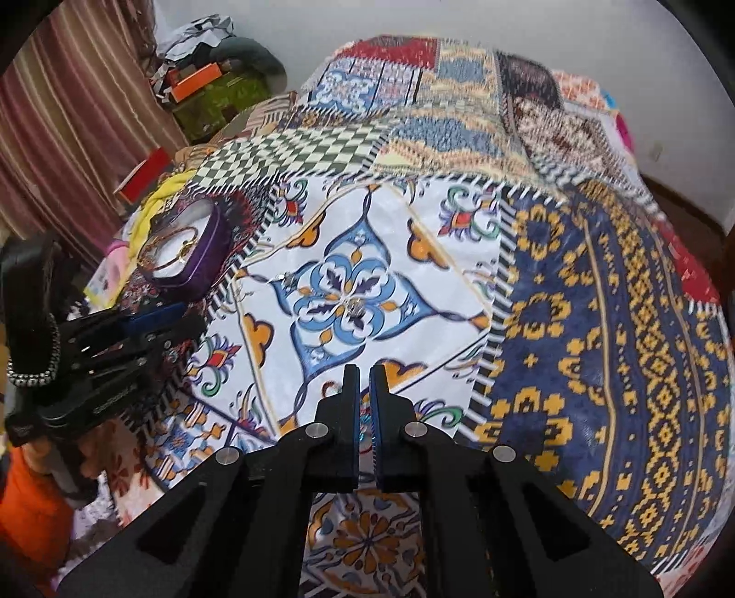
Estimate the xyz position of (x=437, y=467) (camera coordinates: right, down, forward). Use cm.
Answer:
(2.0, 4.1, 6.2)

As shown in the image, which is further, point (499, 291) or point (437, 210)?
point (437, 210)

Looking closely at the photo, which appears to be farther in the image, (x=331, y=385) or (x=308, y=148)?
(x=308, y=148)

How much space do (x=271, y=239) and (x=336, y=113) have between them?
1.205 ft

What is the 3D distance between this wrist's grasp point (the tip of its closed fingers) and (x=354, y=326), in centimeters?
5.2

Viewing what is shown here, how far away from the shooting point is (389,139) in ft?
0.795

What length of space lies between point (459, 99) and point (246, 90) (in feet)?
4.653

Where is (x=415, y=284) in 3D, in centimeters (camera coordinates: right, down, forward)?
(3.7, -1.3, 18.0)

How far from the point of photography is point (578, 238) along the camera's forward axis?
14.3 cm

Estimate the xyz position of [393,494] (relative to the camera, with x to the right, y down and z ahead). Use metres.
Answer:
(0.016, 0.085, 0.106)

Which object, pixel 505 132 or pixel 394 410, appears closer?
pixel 394 410

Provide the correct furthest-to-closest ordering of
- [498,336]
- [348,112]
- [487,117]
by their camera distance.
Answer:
[348,112]
[487,117]
[498,336]

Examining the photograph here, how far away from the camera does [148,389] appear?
128 millimetres

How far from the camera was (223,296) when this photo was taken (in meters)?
0.207

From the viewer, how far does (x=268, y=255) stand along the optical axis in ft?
0.727

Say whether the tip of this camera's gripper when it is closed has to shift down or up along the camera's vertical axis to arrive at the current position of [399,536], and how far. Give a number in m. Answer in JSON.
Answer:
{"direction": "down", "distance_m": 0.063}

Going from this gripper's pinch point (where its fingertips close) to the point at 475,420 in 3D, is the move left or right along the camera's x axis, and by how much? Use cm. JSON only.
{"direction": "right", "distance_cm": 4.9}

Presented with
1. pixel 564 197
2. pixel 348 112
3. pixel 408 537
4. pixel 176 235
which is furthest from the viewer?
pixel 348 112

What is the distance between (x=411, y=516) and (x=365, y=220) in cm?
18.2

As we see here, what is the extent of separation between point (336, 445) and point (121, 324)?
0.656 feet

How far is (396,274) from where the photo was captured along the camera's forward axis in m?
0.186

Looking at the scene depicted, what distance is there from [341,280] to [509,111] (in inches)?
19.14

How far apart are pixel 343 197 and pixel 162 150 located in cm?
121.2

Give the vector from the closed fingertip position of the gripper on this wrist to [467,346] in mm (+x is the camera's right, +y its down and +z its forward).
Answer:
(61, -13, 22)

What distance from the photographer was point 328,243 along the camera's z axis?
20.4 centimetres

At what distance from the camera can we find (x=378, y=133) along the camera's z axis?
0.816ft

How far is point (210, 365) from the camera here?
178 mm
